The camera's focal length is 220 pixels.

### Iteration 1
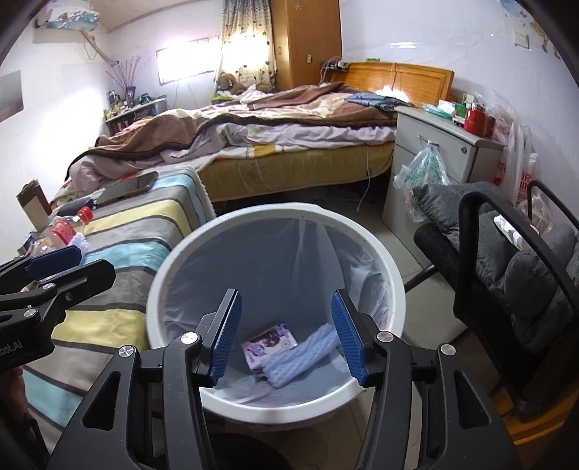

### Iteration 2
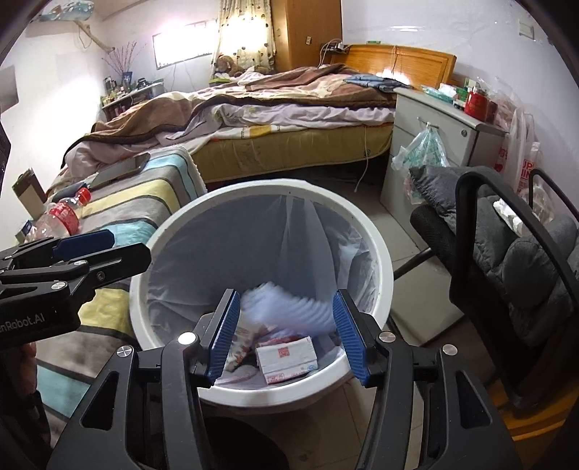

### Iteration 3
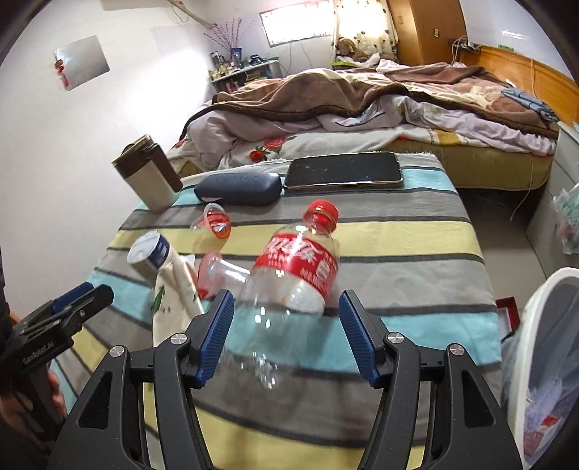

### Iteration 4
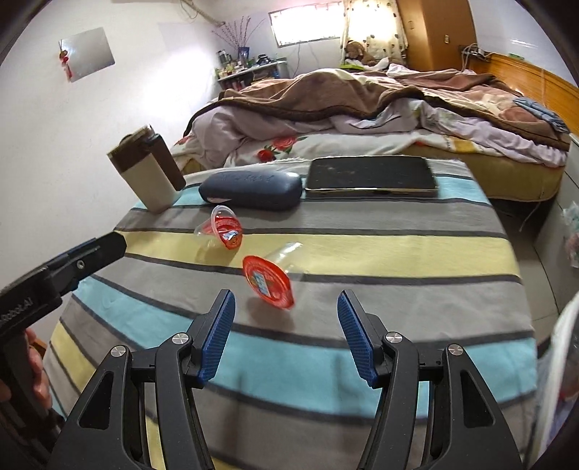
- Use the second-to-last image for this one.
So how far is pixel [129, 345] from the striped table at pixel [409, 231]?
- Looks like 32.3 centimeters.
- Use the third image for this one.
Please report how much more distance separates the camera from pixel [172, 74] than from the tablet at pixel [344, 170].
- Pixel [172, 74] is farther by 112.9 centimeters.
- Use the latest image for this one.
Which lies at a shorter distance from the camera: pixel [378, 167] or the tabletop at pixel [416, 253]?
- The nearer one is the tabletop at pixel [416, 253].
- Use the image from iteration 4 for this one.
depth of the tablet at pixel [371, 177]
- Its depth is about 23.5 centimeters.
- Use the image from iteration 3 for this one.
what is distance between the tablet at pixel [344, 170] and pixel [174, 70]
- 215.0 centimeters
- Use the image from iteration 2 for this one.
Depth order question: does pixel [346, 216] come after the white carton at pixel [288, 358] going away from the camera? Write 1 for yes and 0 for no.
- 1
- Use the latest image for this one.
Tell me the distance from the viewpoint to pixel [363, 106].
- Around 61.8 centimeters.
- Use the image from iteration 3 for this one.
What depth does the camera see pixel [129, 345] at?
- About 18.8 centimeters from the camera.
